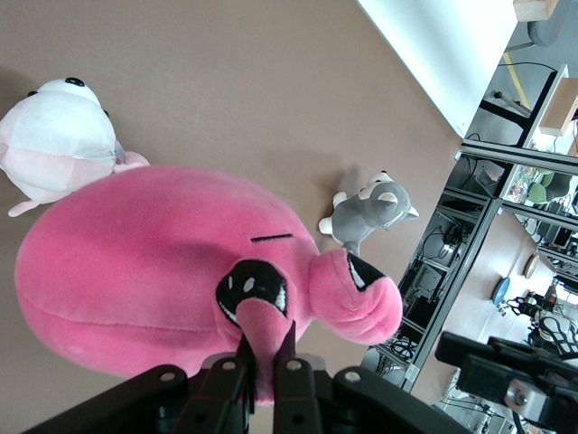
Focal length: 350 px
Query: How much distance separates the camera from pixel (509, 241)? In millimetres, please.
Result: roughly 1878 millimetres
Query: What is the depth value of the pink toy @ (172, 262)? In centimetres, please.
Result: roughly 17.6 centimetres
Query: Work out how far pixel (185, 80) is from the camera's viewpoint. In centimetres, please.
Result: roughly 52.6 centimetres
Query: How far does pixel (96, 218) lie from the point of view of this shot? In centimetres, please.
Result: roughly 17.7 centimetres
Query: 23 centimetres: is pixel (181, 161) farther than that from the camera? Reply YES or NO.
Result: YES
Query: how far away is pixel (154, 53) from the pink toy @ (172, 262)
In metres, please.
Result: roughly 0.422 metres
